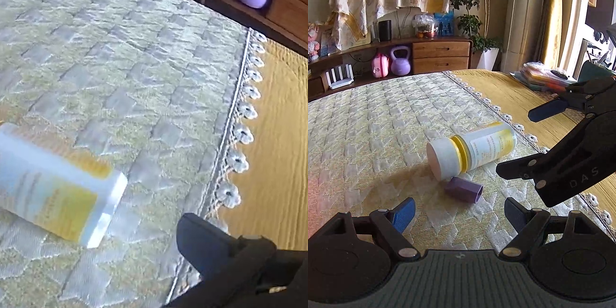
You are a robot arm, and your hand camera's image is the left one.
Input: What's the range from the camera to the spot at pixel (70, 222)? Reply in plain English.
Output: The estimated depth of the spot at pixel (70, 222) from the camera is 6.6 inches.
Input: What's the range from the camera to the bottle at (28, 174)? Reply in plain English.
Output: The estimated depth of the bottle at (28, 174) from the camera is 6.5 inches.
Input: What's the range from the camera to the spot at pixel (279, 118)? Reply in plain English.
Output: The estimated depth of the spot at pixel (279, 118) from the camera is 13.4 inches.
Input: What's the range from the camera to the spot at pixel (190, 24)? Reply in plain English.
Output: The estimated depth of the spot at pixel (190, 24) from the camera is 16.1 inches.
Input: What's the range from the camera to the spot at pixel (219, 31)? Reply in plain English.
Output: The estimated depth of the spot at pixel (219, 31) from the camera is 16.5 inches.
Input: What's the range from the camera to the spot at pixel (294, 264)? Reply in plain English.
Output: The estimated depth of the spot at pixel (294, 264) from the camera is 3.5 inches.
